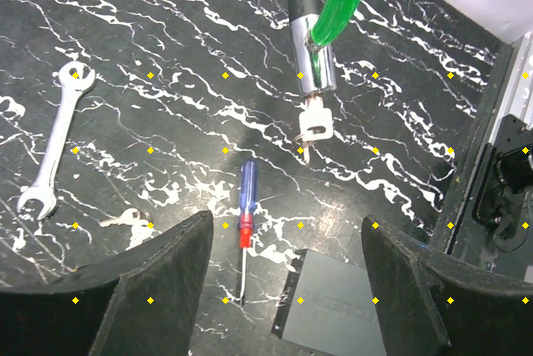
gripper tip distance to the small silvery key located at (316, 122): 2 inches
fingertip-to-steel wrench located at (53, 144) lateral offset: 10 inches left
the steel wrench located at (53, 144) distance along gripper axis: 7 inches
